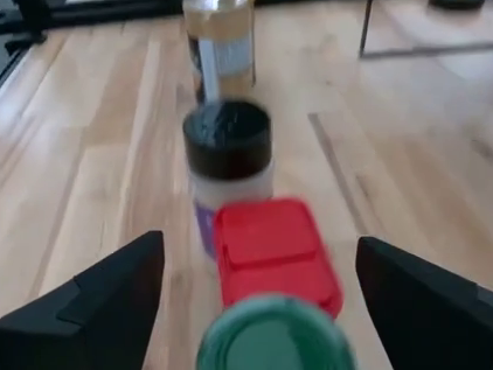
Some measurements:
My fingers vs the green-lidded jar @ (x=277, y=341): how far apart, left to right?
right: 4 millimeters

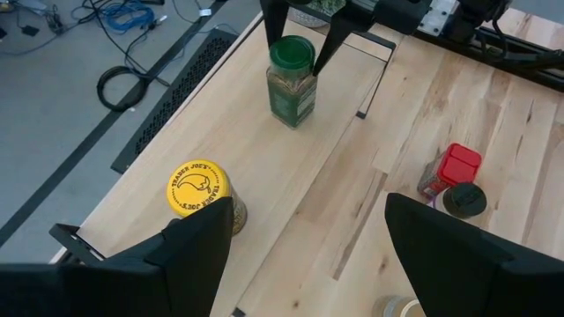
My fingers vs the green-lidded jar @ (x=293, y=81): how far apart, left to right?
left: 2 millimeters

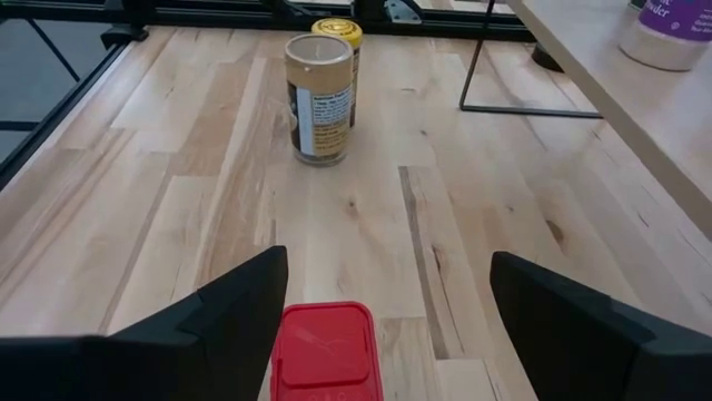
My fingers vs the tin @ (x=324, y=351): how far apart, left to right?
left: 25 millimeters

